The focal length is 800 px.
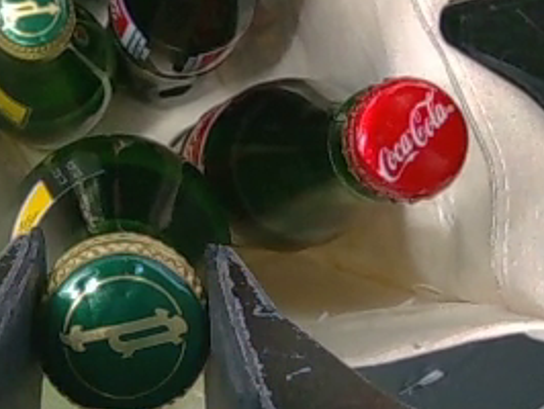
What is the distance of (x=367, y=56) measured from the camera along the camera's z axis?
0.280 m

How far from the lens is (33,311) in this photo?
0.370 feet

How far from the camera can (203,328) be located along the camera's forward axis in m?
0.120

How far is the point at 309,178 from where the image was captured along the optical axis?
238 millimetres

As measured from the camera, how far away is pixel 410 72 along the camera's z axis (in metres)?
0.255

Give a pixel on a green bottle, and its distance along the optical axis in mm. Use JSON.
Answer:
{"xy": [123, 285], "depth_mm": 120}

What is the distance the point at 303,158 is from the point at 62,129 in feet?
0.520

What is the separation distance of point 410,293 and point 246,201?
0.191 feet

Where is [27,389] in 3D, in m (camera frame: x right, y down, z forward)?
(-0.025, 0.019, 0.079)

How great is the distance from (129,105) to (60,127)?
9.2 centimetres

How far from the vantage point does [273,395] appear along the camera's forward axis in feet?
0.270

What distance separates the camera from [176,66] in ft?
1.067

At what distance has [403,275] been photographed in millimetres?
268

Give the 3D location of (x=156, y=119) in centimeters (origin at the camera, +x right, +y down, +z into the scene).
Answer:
(-6.5, -4.8, 44.3)
